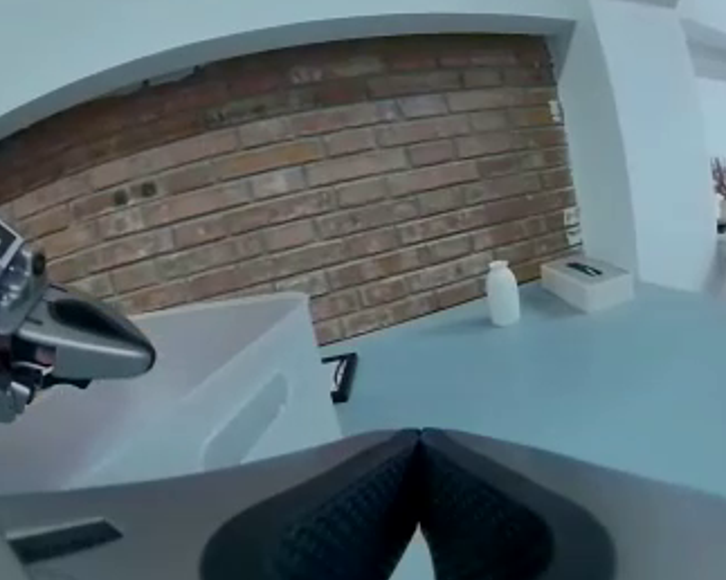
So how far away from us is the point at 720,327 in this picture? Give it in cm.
Approx. 35.3 cm
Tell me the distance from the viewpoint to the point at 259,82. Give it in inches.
Approx. 25.5 in
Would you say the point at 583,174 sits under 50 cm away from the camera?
Nope
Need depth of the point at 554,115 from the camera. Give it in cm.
Approx. 73.6 cm
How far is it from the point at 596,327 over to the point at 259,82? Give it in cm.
Approx. 82.5 cm
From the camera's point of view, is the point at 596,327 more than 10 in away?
Yep
